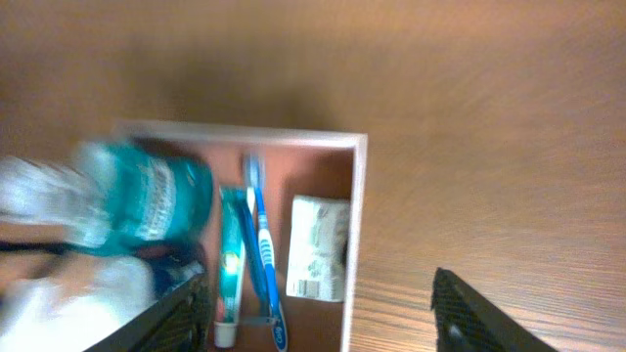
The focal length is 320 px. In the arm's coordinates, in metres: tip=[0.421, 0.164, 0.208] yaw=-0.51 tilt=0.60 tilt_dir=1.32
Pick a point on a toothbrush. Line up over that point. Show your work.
Toothbrush: pixel (252, 164)
Spot straight below the gripper: (348, 248)
Error right in the image ≈ -0.096 m
Error up in the image ≈ 0.077 m
Image right, in the arm's axes = (cos(yaw), sin(yaw)) = (cos(-0.51), sin(-0.51)) = (0.873, -0.488)
Image up, in the arm's axes = (-sin(yaw), cos(yaw)) = (0.488, 0.873)
Move = error right * image right + error up * image up = -0.096 * (0.873, -0.488) + 0.077 * (0.488, 0.873) = (-0.046, 0.114) m
Target = tip + move = (0.421, 0.164) + (-0.046, 0.114) = (0.375, 0.278) m
Length of the move = sqrt((-0.046)^2 + 0.114^2) = 0.123 m
Lined up to begin with (within 0.02 m)? 0.123 >= 0.02, so no
